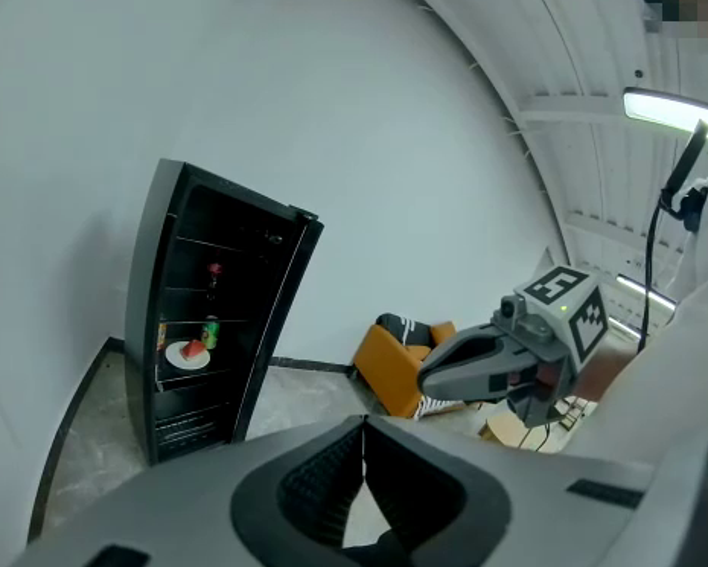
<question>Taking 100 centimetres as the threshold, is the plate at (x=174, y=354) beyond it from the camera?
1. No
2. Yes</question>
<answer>1</answer>
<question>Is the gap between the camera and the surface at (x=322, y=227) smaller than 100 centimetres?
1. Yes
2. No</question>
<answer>1</answer>
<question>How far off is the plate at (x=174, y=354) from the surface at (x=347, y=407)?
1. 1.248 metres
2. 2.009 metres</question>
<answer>1</answer>
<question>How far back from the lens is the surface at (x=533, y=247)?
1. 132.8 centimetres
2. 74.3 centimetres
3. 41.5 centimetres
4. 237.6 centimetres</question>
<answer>4</answer>
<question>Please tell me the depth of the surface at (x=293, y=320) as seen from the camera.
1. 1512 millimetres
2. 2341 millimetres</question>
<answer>1</answer>
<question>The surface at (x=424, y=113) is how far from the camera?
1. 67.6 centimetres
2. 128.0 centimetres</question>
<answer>2</answer>
